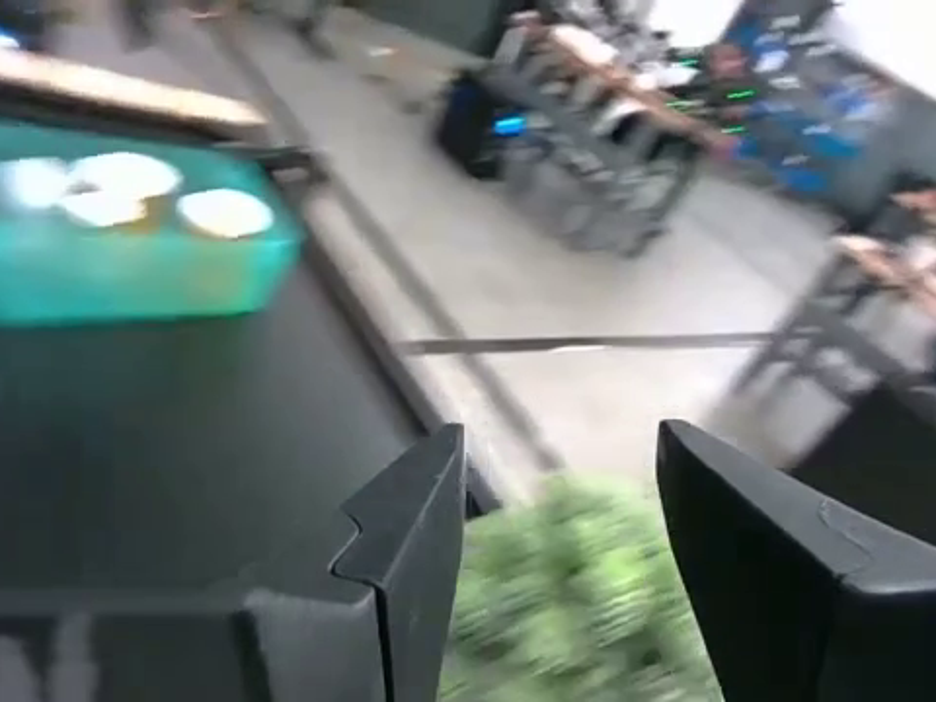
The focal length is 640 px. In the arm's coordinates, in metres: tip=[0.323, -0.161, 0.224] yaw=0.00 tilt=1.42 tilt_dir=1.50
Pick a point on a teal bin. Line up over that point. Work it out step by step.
Teal bin: pixel (36, 270)
Where the gripper would land: below the picture
Error right in the picture ≈ -0.218 m
Error up in the picture ≈ 0.236 m
Picture right, in the arm's axes = (cos(yaw), sin(yaw)) = (cos(0.00), sin(0.00)) = (1.000, 0.000)
Picture up, in the arm's axes = (-sin(yaw), cos(yaw)) = (0.000, 1.000)
Move = error right · picture right + error up · picture up = -0.218 · (1.000, 0.000) + 0.236 · (0.000, 1.000) = (-0.218, 0.236) m
New position = tip + move = (0.323, -0.161) + (-0.218, 0.236) = (0.105, 0.075) m
Length of the move = √((-0.218)² + 0.236²) = 0.321 m
Lined up before the move (within 0.02 m)? 0.321 ≥ 0.02, so no
